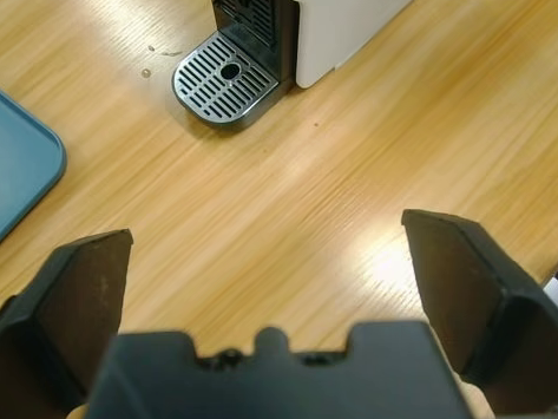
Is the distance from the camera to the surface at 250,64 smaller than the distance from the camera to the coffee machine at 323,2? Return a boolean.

False

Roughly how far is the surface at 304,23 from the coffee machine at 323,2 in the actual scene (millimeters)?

The distance is about 18mm.

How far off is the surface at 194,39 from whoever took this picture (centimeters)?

I'd estimate 38cm.

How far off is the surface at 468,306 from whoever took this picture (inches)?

About 3in from the camera.

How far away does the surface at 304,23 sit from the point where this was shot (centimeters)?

It's about 28cm away.

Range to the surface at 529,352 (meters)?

That's 0.07m.

